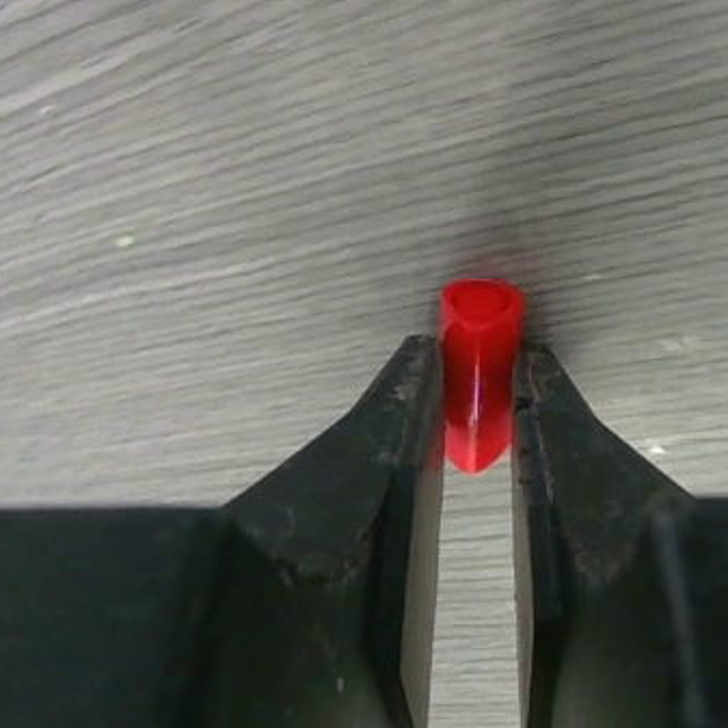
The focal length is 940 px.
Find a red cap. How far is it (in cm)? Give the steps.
Position in the image: (478, 307)
Edges: (481, 279), (481, 469)
Span in the image = 469 - 279 = 190 px
Physical span ~ 3.0 cm
Depth = focal length * physical span / span in the image = 940 * 3.0 / 190 = 14.8 cm
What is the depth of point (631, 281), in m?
0.139
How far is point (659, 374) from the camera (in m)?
0.147
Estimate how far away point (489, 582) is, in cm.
18.6
